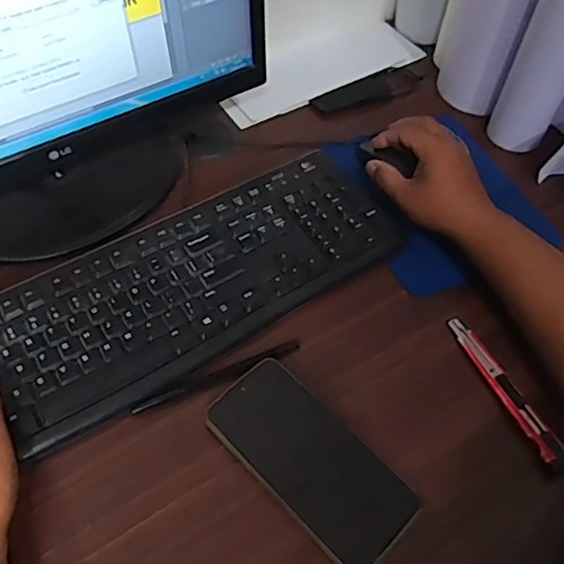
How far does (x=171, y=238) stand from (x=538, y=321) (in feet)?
1.081

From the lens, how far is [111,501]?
43.5 centimetres

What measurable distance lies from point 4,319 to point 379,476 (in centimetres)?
33.4

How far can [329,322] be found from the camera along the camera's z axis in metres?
0.520

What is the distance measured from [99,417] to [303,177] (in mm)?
307

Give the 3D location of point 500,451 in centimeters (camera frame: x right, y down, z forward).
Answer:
(17.3, 13.4, 46.7)

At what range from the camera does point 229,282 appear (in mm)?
520

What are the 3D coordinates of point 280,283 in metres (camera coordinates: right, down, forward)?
(-0.002, 0.001, 0.523)

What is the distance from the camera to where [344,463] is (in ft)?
1.432

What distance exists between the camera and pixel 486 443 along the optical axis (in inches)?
18.52

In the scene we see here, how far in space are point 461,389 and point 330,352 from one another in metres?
0.113

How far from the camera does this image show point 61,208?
60.9cm

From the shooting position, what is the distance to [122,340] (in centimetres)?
48.4

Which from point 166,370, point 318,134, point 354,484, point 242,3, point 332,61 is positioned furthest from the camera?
point 332,61

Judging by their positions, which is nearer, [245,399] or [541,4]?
[245,399]

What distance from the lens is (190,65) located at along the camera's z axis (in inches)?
21.11

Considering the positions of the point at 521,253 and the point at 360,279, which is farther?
the point at 360,279

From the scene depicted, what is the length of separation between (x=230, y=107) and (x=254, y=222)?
0.201 m

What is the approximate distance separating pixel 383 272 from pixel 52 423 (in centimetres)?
31.5

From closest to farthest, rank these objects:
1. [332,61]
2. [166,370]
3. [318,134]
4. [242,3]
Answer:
1. [166,370]
2. [242,3]
3. [318,134]
4. [332,61]

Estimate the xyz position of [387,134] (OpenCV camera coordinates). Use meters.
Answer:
(0.108, -0.153, 0.600)

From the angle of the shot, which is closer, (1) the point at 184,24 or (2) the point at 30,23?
(2) the point at 30,23

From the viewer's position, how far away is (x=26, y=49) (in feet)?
1.456
